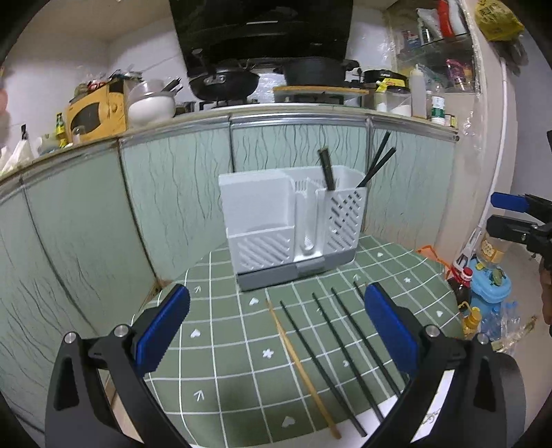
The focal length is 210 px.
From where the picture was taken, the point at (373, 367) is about 0.210 m away.
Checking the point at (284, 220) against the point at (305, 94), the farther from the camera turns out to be the point at (305, 94).
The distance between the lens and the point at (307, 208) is 0.328 m.
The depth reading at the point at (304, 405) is 0.179 m.
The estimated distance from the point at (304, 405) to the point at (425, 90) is 1.022 m.
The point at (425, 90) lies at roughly 0.555 m from the camera.
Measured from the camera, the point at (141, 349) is 0.058 m away.
